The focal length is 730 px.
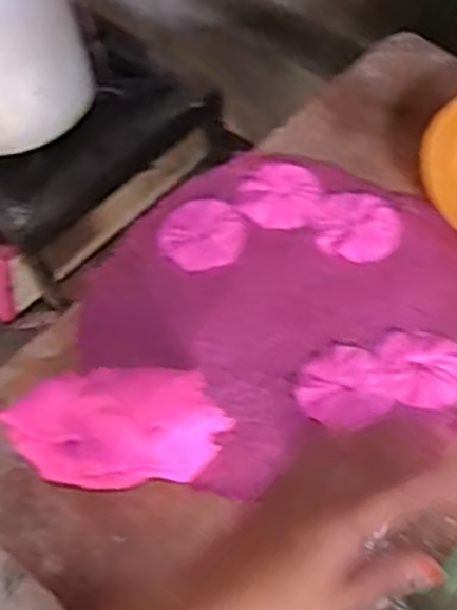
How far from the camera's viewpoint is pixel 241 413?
1.931 ft

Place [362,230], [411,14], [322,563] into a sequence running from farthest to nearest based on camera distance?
[411,14] > [362,230] > [322,563]

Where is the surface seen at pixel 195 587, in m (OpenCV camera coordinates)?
(-0.018, 0.152, 0.384)

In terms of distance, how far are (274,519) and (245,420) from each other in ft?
0.650

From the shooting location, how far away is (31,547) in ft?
1.817

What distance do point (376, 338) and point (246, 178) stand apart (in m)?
0.211

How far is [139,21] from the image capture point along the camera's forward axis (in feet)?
4.201

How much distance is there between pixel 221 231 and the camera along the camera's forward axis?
27.23 inches

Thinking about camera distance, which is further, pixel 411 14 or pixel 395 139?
pixel 411 14

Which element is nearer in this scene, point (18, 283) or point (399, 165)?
point (399, 165)

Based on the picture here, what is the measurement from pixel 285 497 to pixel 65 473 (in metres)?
0.215

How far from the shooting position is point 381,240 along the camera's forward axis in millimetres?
667

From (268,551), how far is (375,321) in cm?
29.3

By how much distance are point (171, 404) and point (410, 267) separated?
10.02 inches

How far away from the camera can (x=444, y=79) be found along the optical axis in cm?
77.9

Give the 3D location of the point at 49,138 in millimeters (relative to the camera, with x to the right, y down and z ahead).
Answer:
(-205, -189, 909)

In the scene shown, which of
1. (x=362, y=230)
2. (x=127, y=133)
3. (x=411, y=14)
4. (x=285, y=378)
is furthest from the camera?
(x=411, y=14)

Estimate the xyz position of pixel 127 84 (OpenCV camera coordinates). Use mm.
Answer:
(-120, -265, 956)

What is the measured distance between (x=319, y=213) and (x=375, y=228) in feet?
0.180

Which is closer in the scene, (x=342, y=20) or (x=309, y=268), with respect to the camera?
(x=309, y=268)

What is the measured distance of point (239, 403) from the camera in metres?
0.596

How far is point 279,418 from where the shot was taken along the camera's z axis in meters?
0.581

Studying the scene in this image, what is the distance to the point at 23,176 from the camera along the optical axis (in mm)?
909
